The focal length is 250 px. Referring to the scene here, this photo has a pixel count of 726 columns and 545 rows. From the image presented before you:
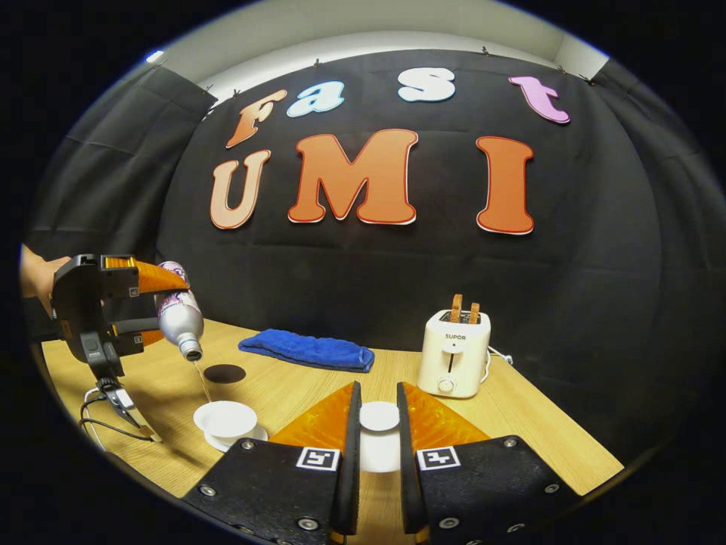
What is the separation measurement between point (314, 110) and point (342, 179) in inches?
14.23

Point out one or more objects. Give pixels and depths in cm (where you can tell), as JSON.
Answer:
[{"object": "wooden table", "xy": [540, 435]}, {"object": "bottle", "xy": [181, 322]}, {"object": "folded blue cloth", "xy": [305, 350], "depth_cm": 57.1}, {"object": "white teacup lid", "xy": [379, 415]}, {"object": "cream toaster", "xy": [453, 352], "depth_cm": 34.0}, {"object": "dark round coaster", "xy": [224, 373], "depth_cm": 42.2}]

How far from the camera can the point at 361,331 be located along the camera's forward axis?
64.1 cm

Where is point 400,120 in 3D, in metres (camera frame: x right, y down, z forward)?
(0.097, -0.481, 0.544)

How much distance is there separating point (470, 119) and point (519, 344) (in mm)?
682

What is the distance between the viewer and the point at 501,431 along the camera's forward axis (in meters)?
0.229

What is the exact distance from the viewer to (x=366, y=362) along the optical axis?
524 mm

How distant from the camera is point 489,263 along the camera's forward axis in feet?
1.634

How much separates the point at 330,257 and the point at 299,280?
0.125m

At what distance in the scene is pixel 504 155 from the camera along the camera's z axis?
1.475 ft

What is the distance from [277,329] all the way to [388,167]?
62.0 centimetres

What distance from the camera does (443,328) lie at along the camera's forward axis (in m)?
0.367

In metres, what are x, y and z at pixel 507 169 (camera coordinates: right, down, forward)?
(0.338, -0.283, 0.451)

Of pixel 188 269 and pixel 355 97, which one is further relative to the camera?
pixel 188 269

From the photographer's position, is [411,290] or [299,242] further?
[299,242]

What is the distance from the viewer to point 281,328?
71.2cm

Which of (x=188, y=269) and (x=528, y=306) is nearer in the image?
(x=528, y=306)

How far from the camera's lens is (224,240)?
2.432 ft
